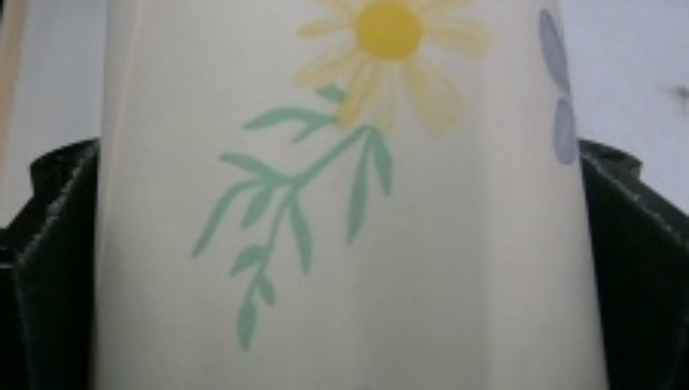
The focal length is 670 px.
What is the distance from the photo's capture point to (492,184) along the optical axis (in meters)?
0.07

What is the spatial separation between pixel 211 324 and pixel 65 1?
0.26 meters

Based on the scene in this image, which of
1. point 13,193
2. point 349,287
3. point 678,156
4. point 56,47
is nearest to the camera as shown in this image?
point 349,287

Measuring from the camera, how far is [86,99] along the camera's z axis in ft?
0.84

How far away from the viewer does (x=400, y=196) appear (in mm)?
69

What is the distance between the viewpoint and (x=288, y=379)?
0.07 meters

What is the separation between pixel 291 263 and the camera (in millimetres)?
67

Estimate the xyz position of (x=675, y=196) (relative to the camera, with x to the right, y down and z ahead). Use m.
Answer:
(0.112, 0.001, 0.240)

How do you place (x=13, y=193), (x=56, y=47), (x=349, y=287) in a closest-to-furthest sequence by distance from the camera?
(x=349, y=287) → (x=13, y=193) → (x=56, y=47)

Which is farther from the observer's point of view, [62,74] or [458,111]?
[62,74]

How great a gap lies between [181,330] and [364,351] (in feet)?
0.06

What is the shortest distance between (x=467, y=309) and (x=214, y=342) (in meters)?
0.03

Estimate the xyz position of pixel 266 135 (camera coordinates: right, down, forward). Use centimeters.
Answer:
(-0.8, -0.6, 6.9)

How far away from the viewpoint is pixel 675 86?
0.880ft

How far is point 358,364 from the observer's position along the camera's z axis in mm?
66

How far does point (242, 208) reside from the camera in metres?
0.07

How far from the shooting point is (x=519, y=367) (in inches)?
2.74

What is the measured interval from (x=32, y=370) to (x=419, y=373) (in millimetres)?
42

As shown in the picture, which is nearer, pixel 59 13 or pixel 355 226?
pixel 355 226

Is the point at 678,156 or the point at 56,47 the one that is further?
the point at 56,47

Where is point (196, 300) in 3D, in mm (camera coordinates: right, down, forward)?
(-15, 11, 68)

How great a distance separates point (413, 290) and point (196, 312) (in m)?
0.02

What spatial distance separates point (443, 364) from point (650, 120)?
0.22 meters
